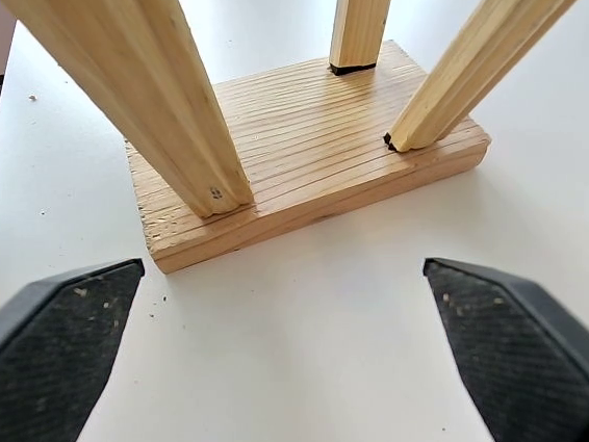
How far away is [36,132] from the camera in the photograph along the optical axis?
254 mm

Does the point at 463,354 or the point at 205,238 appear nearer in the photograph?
the point at 463,354

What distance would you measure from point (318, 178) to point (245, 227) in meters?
0.05

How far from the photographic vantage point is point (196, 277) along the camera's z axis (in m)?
0.18

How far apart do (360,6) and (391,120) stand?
0.07 meters

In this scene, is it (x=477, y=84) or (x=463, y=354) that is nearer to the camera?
(x=463, y=354)

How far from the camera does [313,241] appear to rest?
196 millimetres

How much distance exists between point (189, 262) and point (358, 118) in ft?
0.48

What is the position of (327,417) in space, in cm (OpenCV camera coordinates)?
(1.5, 9.1, 13.9)

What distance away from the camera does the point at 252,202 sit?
185 mm

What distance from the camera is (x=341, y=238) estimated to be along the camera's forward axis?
0.20 meters

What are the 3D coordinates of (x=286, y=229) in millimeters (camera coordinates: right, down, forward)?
(-5, 5, 197)

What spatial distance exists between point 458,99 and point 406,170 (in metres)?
0.05

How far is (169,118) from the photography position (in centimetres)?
12.1

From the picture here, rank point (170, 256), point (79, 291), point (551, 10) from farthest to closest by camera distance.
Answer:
1. point (170, 256)
2. point (551, 10)
3. point (79, 291)

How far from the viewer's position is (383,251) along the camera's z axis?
19.2 centimetres

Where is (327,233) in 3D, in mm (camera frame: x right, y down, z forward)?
(21, 8, 199)

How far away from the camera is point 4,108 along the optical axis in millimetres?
271

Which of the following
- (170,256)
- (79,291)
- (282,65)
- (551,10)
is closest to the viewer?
(79,291)

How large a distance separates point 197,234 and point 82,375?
0.357ft

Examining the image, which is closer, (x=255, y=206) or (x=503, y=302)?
(x=503, y=302)

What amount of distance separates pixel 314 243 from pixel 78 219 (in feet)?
0.51

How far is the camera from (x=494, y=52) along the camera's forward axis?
5.65 inches
